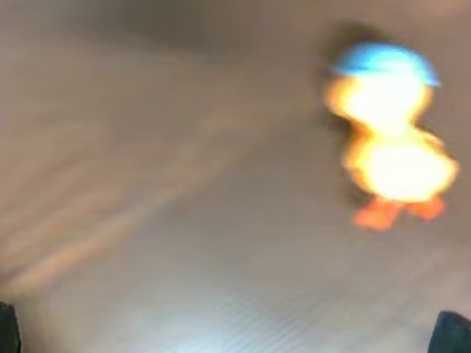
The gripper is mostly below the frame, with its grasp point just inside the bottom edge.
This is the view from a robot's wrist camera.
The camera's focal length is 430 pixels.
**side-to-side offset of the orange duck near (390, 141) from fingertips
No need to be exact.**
For the orange duck near (390, 141): 11 centimeters to the right.

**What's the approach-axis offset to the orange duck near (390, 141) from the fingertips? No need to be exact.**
Looks like 20 centimeters.

